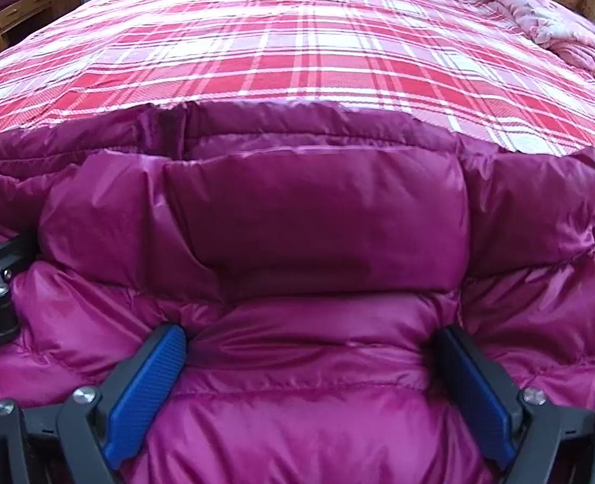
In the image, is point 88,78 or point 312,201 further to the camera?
point 88,78

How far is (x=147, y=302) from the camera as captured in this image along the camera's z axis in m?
0.108

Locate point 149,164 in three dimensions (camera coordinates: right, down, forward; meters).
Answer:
(-0.055, -0.028, 0.109)

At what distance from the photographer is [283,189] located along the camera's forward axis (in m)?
0.099

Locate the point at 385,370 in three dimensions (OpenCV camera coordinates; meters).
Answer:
(0.026, 0.039, 0.090)

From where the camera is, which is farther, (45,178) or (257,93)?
(257,93)

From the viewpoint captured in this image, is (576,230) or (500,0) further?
(500,0)

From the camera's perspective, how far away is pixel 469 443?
69 mm

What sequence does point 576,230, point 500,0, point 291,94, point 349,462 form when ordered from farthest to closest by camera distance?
point 500,0 → point 291,94 → point 576,230 → point 349,462

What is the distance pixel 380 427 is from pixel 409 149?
8.9 cm

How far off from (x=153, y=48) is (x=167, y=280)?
0.325m

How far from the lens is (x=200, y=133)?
0.119m

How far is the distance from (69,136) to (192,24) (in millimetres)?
338

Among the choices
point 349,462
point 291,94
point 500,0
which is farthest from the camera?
point 500,0

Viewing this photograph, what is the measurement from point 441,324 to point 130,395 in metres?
0.100

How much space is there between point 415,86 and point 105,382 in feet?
0.959

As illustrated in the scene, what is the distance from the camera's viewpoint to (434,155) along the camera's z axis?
0.105 meters

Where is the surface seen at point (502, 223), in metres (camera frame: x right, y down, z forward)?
(0.074, -0.007, 0.101)

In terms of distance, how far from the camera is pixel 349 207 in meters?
0.098

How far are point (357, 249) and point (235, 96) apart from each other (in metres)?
0.177

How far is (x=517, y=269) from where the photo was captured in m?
0.102

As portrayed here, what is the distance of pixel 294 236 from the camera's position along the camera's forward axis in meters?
0.100

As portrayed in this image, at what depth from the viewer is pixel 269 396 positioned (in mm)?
87
